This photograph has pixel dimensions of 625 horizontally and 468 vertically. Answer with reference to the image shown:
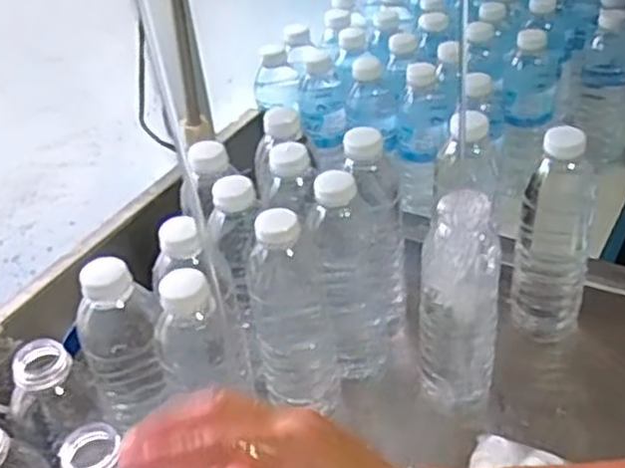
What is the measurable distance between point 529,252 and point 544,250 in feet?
0.04

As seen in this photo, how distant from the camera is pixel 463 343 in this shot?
1.966 feet

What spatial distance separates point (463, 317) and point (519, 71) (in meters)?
0.42

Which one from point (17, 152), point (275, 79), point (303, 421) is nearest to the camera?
point (303, 421)

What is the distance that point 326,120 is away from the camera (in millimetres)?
873

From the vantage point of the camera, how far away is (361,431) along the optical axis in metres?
0.64

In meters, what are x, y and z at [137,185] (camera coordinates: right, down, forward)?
(-0.203, -0.056, 0.882)

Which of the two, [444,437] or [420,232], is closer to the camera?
[444,437]

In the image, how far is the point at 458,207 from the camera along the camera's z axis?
529 millimetres

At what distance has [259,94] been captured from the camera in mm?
928

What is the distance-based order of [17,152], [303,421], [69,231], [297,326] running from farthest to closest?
[69,231], [17,152], [297,326], [303,421]

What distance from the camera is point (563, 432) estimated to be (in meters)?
0.63

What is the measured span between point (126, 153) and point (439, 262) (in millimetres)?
445

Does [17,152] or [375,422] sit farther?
[17,152]

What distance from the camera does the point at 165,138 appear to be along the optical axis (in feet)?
2.82

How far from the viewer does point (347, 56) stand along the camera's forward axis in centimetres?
91.6

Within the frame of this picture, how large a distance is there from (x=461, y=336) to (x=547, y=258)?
0.13 metres

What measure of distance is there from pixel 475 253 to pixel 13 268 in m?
0.46

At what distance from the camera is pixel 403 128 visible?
32.72 inches

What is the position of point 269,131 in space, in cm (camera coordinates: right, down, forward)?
(-3.7, -8.9, 66.3)

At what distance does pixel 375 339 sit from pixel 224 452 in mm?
349

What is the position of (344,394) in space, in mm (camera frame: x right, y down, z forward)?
(28, 141, 662)

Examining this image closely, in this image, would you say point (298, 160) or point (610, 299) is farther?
point (610, 299)
